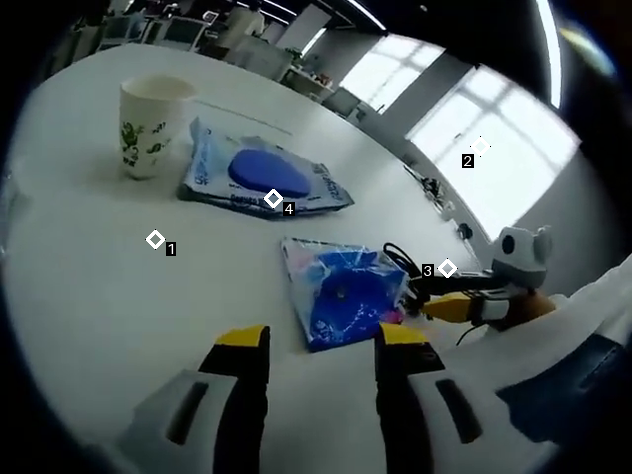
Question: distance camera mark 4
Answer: 21.5 cm.

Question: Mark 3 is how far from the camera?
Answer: 50.4 cm.

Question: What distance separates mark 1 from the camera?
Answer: 11.6 cm.

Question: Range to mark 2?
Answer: 169.3 cm.

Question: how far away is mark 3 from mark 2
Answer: 215.2 cm.

